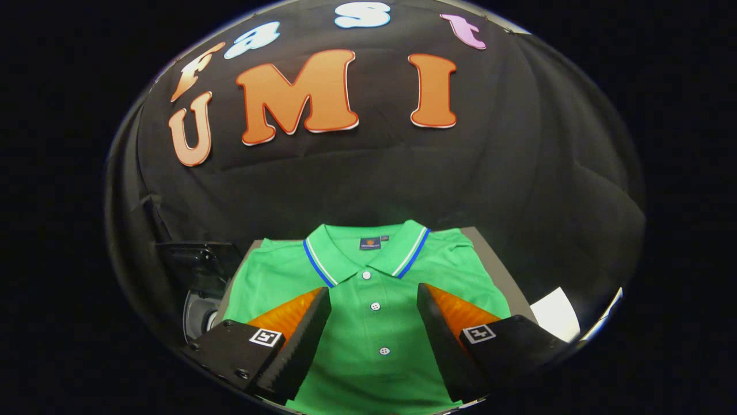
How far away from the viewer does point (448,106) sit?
I'd say 46.8 cm.
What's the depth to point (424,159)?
It's roughly 57.5 cm from the lens.
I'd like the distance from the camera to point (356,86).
Around 41.3 cm.
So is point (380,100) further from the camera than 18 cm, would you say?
yes
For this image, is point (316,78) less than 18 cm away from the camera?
no
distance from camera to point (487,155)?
Point (487,155) sits about 57.5 cm away.
